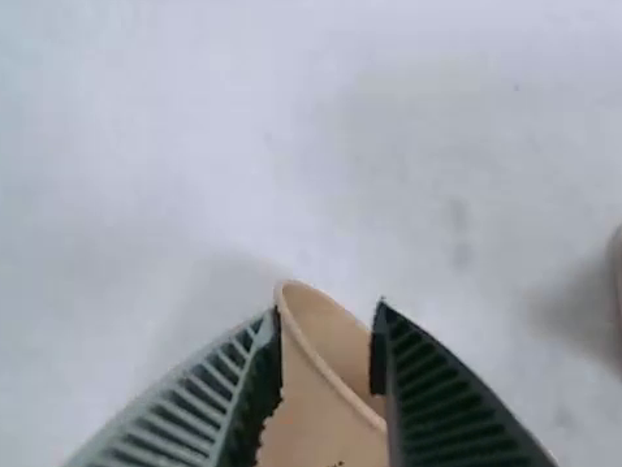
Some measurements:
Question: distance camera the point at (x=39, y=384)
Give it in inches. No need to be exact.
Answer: The camera is 10 in from the point at (x=39, y=384).

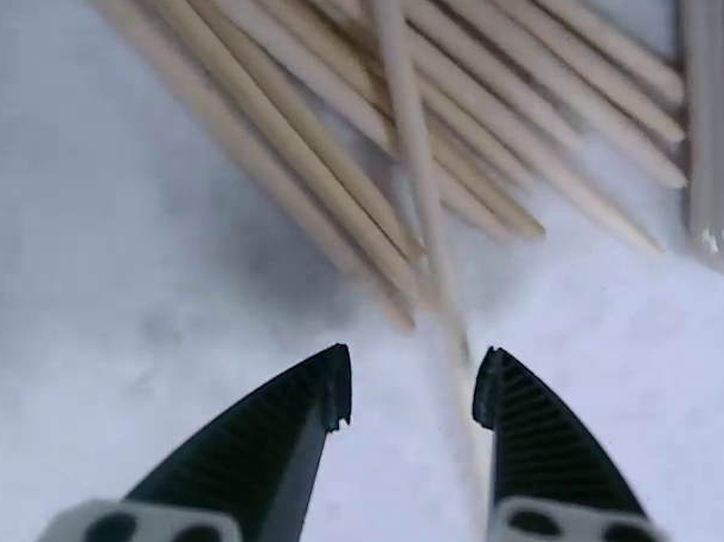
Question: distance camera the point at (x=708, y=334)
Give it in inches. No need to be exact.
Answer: The camera is 6 in from the point at (x=708, y=334).

